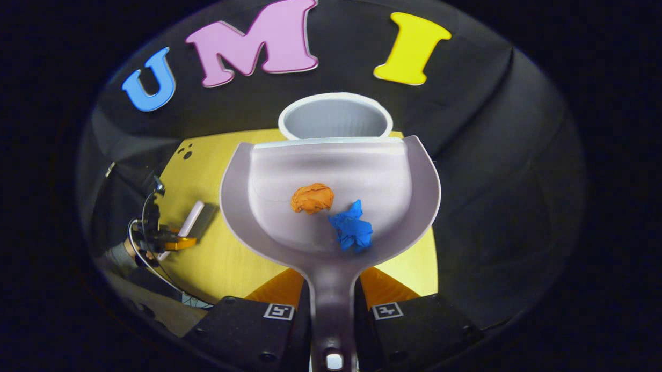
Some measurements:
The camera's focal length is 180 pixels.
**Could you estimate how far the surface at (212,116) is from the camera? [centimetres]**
52.9 centimetres.

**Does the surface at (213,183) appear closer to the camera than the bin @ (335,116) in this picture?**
No.

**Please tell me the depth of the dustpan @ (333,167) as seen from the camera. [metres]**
0.190 metres.

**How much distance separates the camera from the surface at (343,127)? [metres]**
0.461 metres.

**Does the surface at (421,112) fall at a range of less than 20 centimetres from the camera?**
No.

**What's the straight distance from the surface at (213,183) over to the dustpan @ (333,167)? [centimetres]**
53.6 centimetres.

